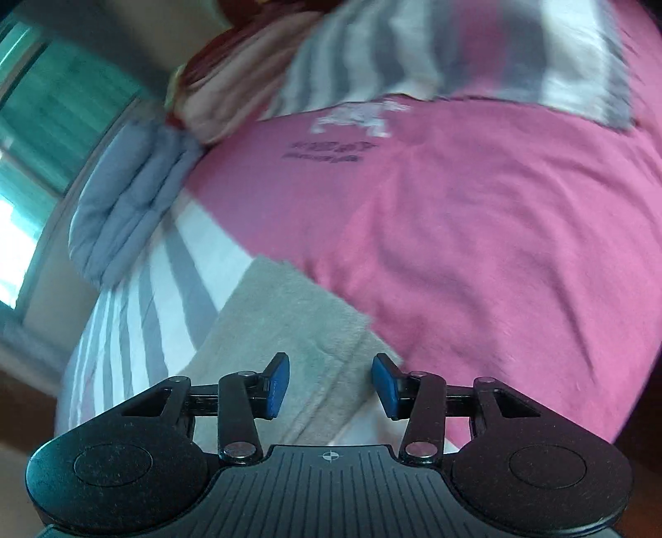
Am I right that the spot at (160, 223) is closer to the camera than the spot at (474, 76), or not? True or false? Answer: false
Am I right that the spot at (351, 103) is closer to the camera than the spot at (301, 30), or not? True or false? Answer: true
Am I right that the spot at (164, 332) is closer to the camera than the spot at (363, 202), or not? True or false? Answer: false
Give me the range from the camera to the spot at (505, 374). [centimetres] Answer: 11.9
